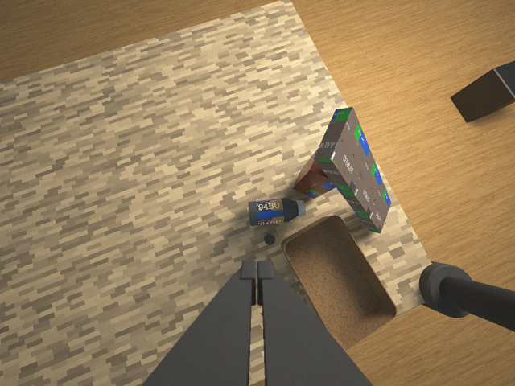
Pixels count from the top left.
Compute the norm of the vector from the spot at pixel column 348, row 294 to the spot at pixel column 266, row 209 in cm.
~22.1 centimetres
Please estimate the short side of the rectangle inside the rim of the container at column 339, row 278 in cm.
~11.5 centimetres
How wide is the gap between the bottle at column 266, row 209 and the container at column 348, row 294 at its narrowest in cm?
~2.1 centimetres
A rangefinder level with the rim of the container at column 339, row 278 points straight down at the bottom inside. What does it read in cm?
~4.1 centimetres
